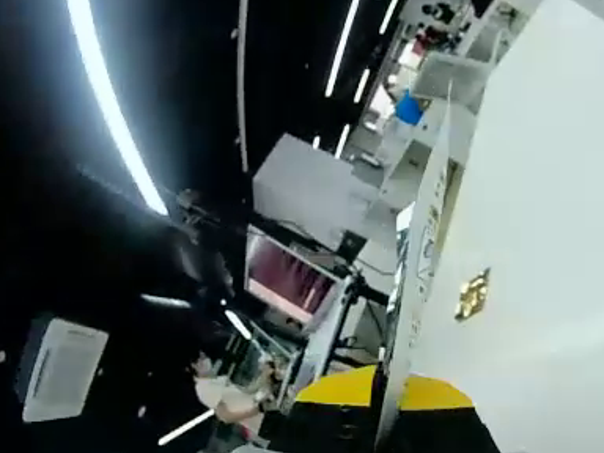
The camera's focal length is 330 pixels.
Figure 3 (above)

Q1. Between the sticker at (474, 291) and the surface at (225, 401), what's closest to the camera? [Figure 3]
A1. The sticker at (474, 291).

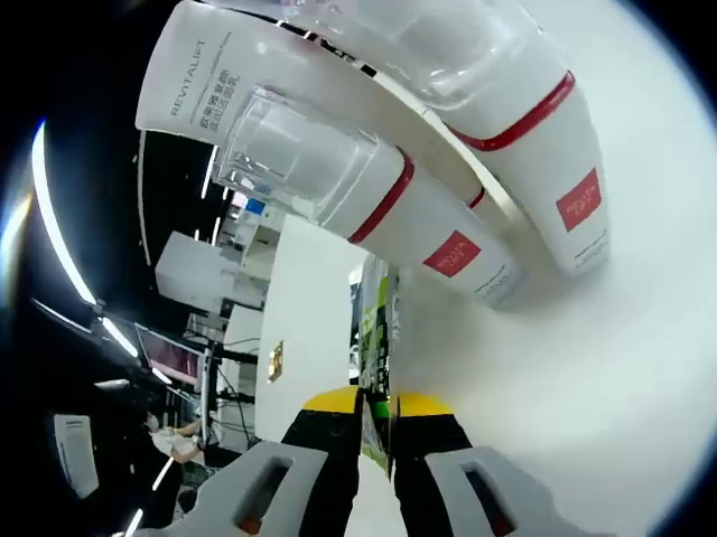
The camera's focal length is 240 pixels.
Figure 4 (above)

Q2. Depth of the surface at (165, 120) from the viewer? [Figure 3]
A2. 274 cm.

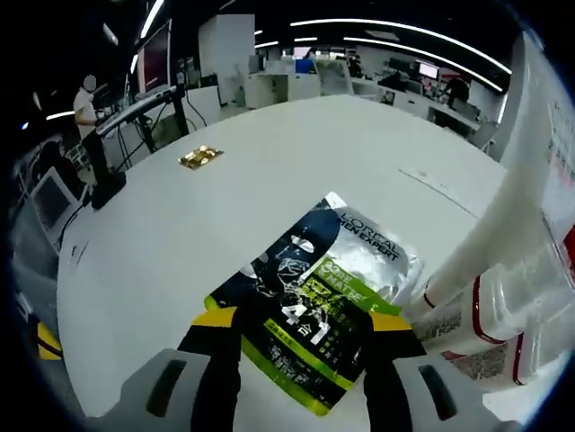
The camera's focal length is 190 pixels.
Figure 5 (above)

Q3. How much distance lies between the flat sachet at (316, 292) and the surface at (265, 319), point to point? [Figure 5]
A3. 4 cm.

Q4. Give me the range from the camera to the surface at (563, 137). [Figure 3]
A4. 29 cm.

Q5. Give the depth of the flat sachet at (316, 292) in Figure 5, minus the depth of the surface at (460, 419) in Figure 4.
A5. 3 cm.

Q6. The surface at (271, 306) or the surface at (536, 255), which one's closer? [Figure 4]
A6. The surface at (536, 255).

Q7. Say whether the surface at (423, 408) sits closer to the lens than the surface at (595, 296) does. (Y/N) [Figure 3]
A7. Y.

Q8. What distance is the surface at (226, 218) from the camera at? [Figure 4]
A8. 440 cm.

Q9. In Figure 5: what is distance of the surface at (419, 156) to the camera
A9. 31 cm.

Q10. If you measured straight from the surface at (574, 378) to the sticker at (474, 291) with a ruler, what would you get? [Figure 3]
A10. 23 cm.

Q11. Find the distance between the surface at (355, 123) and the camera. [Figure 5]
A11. 40 cm.

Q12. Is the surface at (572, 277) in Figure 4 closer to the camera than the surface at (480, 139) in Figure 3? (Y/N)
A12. Y.

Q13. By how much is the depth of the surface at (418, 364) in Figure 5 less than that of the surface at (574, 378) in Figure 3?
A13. 10 cm.

